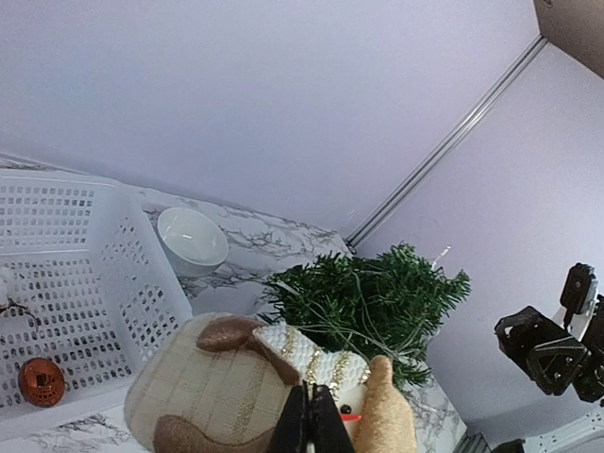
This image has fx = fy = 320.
[request] How distant is the small white bowl at pixel (192, 241) from the beige plush snowman ornament at pixel (222, 382)?
a. 19.3cm
b. 88.5cm
c. 189.6cm
d. 41.3cm
[reply] d.
[request] Report the depth value at the small white bowl at pixel (192, 241).
a. 73.1cm
b. 32.8cm
c. 49.0cm
d. 109.1cm
[reply] c.
[request] What is the distance between the camera and the beige plush snowman ornament at pixel (222, 382)?
a. 3.3cm
b. 19.8cm
c. 5.9cm
d. 10.8cm
[reply] d.
[request] Depth reading at the spot at (323, 47)?
a. 51.9cm
b. 6.0cm
c. 25.3cm
d. 12.3cm
[reply] a.
[request] Depth-wise, the spot at (377, 392) or the spot at (366, 149): which comes first?
a. the spot at (366, 149)
b. the spot at (377, 392)
[reply] b.
[request] How much distance separates the camera from the spot at (503, 381)?
a. 9.4cm
b. 34.9cm
c. 18.1cm
d. 67.2cm
[reply] d.
[request] How far is the spot at (436, 41) from me, looking through this camera?
a. 31.3cm
b. 59.9cm
[reply] b.
